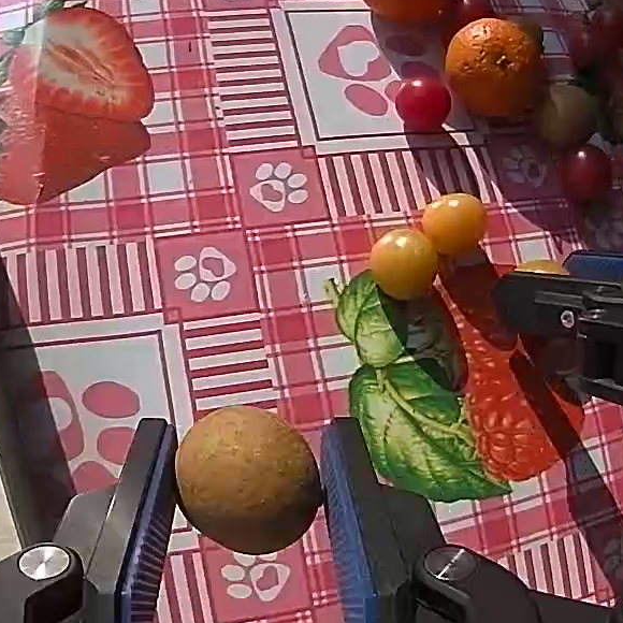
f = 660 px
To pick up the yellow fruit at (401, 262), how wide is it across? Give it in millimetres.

21 mm

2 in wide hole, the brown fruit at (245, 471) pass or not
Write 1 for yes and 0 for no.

1

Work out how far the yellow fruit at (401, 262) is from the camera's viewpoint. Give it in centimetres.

20.3 cm

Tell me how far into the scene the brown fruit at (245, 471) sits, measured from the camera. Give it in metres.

0.104 m

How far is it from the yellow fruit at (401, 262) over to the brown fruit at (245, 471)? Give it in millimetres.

115 mm

